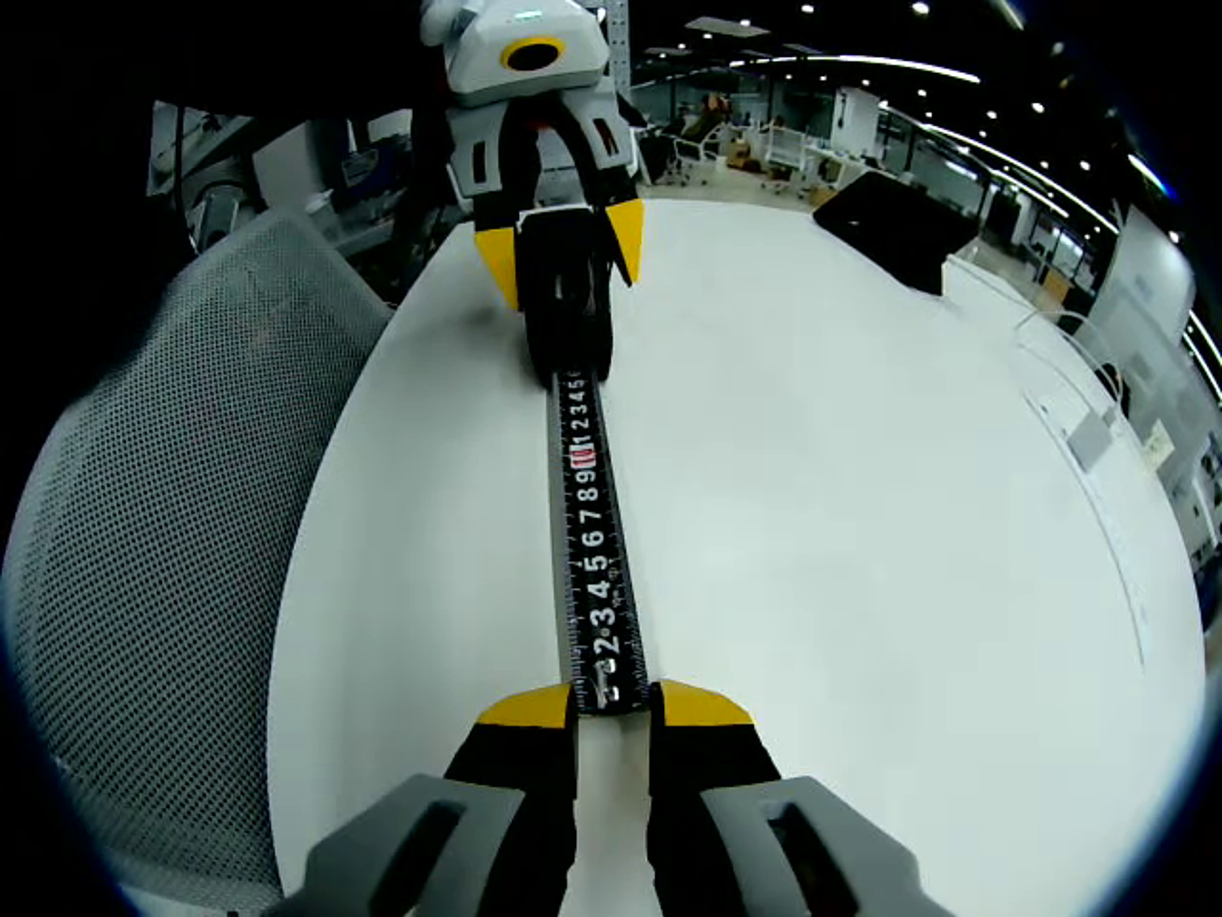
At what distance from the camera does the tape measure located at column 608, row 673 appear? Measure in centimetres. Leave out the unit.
11.6

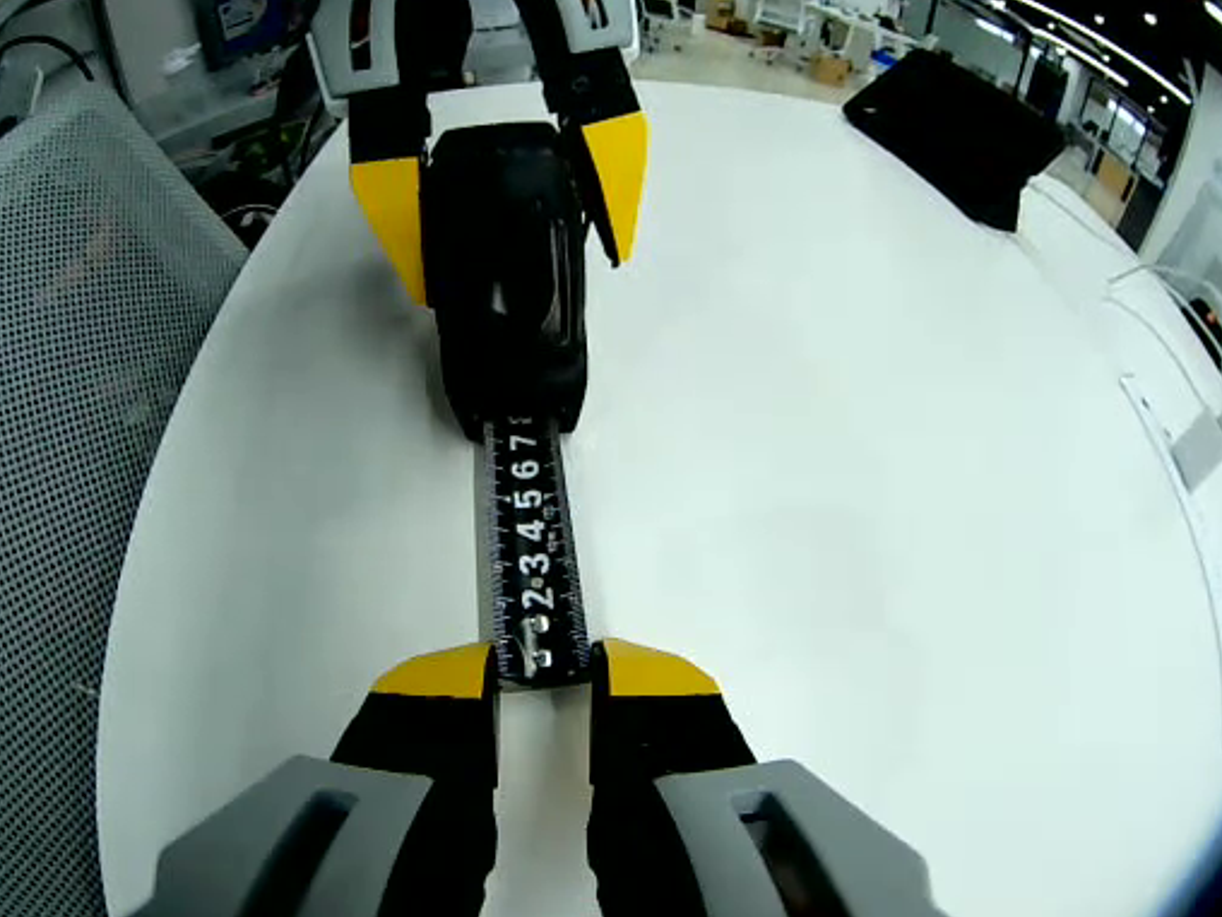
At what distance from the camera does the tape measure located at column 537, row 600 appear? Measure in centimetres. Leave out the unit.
12.3

